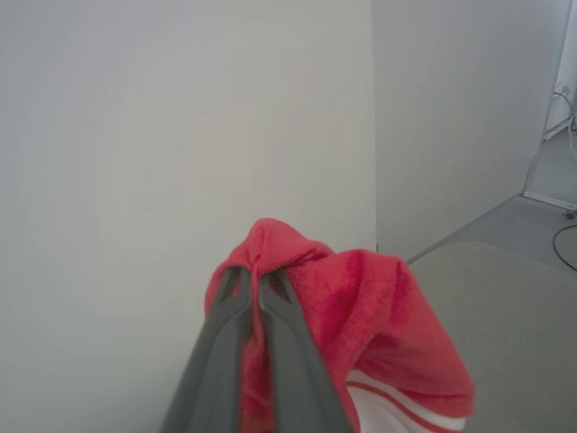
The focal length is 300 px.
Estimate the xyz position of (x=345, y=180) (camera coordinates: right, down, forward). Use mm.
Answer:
(120, -78, 640)

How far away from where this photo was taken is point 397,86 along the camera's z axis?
0.623m

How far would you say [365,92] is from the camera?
1.911 ft

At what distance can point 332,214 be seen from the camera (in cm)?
65.9

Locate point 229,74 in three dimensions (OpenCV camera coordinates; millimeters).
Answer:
(-86, -211, 426)

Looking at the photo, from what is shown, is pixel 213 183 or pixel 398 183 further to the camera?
pixel 398 183

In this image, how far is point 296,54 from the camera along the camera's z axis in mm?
475

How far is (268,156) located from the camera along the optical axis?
0.517m

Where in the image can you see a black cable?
[554, 242]

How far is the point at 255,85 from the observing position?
457 mm

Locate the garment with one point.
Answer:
[357, 300]

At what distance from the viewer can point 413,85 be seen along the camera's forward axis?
0.648 m

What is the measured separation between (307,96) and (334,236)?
31.5 centimetres

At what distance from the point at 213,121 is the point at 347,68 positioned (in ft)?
0.896

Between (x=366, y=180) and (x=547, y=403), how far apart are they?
0.462m

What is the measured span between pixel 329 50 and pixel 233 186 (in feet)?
0.936

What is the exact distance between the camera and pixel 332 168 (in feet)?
1.995

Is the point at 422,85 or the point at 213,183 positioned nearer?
the point at 213,183

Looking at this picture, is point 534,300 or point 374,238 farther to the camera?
point 374,238
